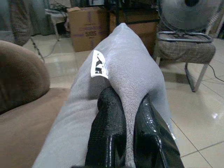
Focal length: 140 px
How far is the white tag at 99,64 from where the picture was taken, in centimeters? 10.9 cm
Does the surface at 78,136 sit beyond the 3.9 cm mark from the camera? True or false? true
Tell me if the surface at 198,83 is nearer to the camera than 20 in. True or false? false
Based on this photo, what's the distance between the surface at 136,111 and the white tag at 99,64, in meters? 0.054 m
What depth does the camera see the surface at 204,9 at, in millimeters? 1000 mm
